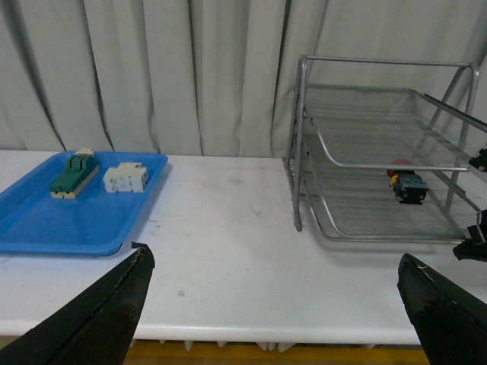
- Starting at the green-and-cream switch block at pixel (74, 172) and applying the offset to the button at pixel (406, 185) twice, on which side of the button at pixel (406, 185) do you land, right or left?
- right
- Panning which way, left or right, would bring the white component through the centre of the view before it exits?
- left
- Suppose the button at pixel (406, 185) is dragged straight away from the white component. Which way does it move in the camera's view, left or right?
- right
